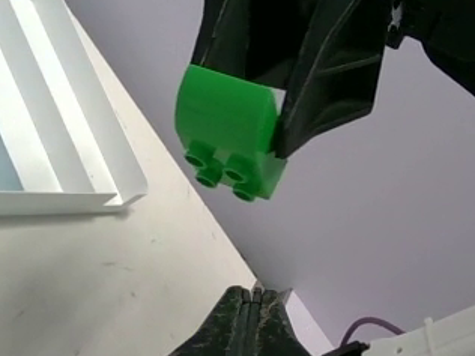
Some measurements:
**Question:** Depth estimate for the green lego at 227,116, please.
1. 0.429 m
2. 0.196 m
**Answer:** 2

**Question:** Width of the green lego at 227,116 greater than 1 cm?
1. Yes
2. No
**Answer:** 1

